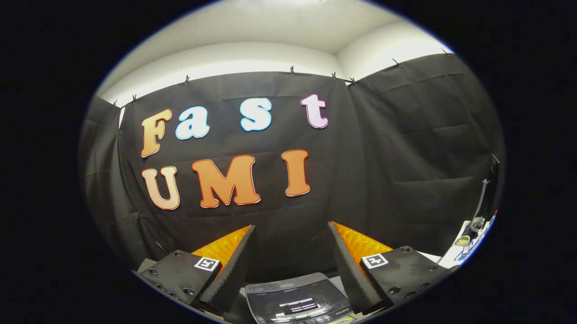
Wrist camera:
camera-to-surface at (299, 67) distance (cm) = 117.3
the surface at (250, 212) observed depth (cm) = 83.7
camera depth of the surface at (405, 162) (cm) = 81.8
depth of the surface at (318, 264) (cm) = 94.5
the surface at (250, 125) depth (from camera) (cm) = 85.5
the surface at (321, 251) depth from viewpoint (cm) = 94.9
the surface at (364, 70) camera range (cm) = 114.2
